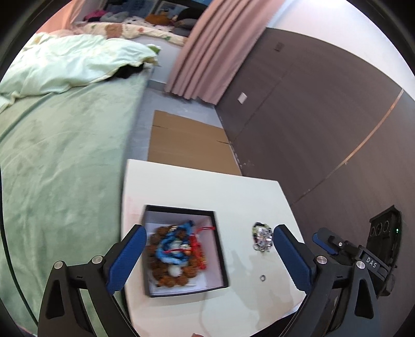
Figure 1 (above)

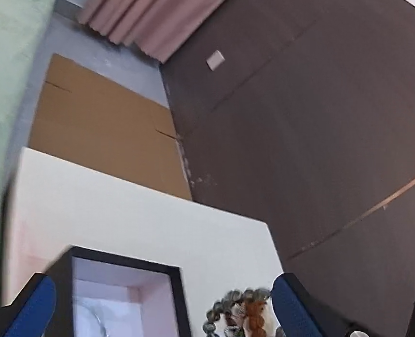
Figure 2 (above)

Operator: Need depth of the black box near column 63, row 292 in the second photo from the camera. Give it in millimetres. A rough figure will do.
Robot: 164
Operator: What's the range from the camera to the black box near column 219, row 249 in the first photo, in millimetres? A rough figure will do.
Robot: 210
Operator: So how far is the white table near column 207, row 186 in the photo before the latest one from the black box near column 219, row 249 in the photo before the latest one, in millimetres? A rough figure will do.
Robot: 159
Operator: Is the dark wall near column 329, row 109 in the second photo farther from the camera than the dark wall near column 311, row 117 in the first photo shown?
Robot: yep
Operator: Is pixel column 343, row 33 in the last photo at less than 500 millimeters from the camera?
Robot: nope
